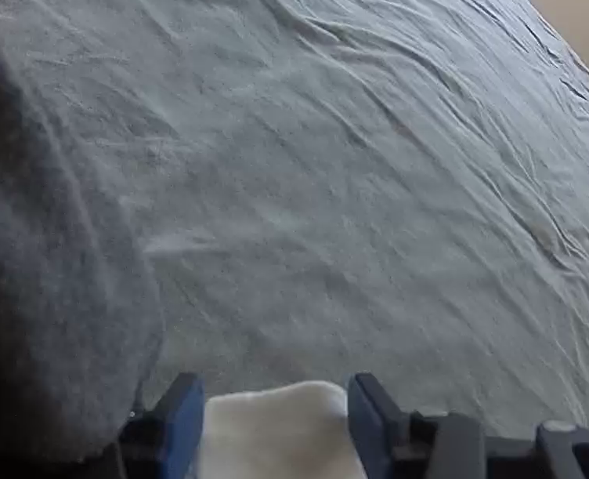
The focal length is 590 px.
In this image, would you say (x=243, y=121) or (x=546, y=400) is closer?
(x=243, y=121)

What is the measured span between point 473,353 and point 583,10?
7.675ft

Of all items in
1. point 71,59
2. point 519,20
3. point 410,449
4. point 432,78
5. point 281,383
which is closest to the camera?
point 410,449

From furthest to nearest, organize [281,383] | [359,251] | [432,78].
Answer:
[432,78], [359,251], [281,383]

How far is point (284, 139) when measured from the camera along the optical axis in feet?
1.06

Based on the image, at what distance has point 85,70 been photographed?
0.849 feet

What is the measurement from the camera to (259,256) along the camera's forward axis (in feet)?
0.86

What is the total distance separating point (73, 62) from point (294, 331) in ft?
0.53

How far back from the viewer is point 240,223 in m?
0.27

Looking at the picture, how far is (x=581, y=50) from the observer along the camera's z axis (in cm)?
218.9

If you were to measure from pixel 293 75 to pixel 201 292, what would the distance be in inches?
7.59

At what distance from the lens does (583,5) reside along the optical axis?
2100 millimetres

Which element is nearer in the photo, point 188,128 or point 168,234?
point 168,234

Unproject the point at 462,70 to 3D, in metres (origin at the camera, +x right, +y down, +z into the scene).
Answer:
(0.183, -0.183, 0.602)

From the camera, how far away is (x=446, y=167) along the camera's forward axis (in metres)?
0.43

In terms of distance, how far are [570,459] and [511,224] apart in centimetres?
40.7

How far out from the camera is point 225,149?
0.29 meters

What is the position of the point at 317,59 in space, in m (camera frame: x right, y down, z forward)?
(0.017, -0.129, 0.407)

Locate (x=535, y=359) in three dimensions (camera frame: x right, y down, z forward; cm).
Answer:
(16.6, 8.1, 37.3)

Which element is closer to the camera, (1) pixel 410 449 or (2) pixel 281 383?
(1) pixel 410 449

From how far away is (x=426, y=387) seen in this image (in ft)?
0.91

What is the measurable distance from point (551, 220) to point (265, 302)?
0.38 m

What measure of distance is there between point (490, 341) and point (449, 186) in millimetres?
124
